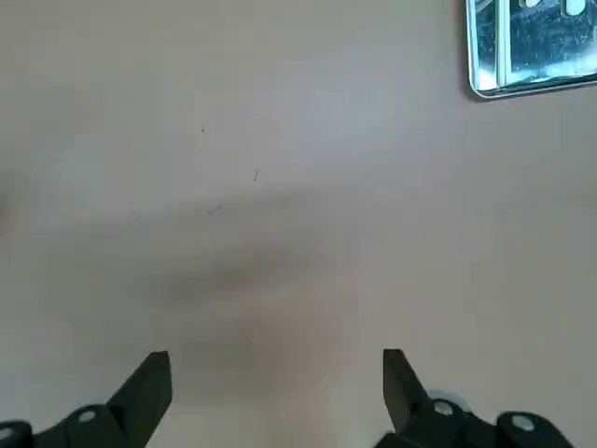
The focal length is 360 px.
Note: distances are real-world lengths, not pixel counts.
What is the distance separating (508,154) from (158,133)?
50.5 centimetres

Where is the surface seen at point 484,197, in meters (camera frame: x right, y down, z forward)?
(0.271, -0.041, 0.526)

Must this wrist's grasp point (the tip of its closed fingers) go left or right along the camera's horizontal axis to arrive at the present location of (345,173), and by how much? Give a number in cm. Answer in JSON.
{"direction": "right", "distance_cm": 7.5}

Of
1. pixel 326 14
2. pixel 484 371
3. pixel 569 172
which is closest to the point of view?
pixel 326 14

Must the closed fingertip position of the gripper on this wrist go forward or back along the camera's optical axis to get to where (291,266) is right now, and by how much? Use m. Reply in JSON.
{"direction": "forward", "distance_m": 0.397}

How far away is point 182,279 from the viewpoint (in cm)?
56.1

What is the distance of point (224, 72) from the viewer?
501 millimetres

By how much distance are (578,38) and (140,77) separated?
60.1 centimetres

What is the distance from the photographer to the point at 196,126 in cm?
51.6

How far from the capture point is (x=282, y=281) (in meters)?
0.558

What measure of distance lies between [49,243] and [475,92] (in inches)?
26.08

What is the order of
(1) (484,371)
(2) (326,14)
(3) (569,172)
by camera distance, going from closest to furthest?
(2) (326,14) < (3) (569,172) < (1) (484,371)

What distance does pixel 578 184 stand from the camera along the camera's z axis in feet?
1.704

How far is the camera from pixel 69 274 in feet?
1.849

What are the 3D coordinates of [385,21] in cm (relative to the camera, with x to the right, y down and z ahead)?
(11.6, -27.6, 48.4)

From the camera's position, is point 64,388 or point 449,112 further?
point 64,388

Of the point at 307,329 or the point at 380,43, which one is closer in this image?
the point at 380,43

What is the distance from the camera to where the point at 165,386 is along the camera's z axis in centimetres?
13.9

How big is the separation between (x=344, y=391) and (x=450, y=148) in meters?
0.415

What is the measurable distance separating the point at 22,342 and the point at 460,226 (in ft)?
2.360

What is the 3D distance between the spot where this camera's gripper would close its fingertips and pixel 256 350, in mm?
454

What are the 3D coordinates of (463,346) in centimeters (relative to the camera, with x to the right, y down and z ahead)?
(26.0, 19.3, 57.2)

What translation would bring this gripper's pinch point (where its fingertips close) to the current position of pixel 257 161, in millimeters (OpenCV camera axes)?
(-52, -147, 368)

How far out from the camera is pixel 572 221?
53.0 cm

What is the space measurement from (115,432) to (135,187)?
19.21 inches

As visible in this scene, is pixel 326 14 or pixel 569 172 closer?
pixel 326 14

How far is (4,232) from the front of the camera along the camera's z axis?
55.2 cm
